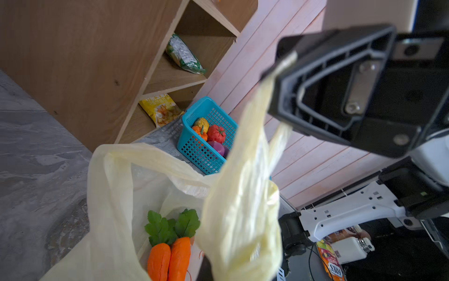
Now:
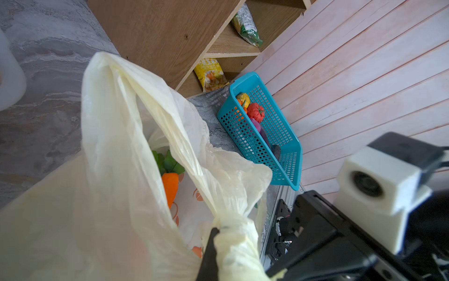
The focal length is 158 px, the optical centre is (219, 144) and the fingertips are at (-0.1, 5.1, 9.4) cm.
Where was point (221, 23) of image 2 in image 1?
[148, 65]
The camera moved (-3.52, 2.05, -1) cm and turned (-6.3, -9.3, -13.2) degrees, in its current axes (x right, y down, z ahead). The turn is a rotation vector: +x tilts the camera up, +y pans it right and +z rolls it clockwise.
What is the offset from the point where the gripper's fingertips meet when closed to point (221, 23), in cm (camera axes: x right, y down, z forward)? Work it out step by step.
Same point in image 1: (148, 65)
Lens distortion: small
With the camera's turn undone = (148, 65) rotated by (6.3, 9.3, 13.2) degrees = (195, 35)
Shift in x = 195 - 221 = -26 px
Pixels from centre = 195 - 219 = -24 px
Depth = (focal length × move right - pixels from centre × move ahead) / shift = (158 × (-3.52) - (-24) × (-1)) / (-26) = (-556.16 - 24) / (-26) = -580.16 / (-26) = 22.3 cm
Right of the camera ≈ 0.2 cm
Down from the camera ≈ -16.2 cm
From the fingertips = (right, down, depth) - fingertips = (0.2, -16.2, 22.3) - (-0.1, 5.1, 9.4) = (0.3, -21.3, 12.9) cm
Between the fingers? no
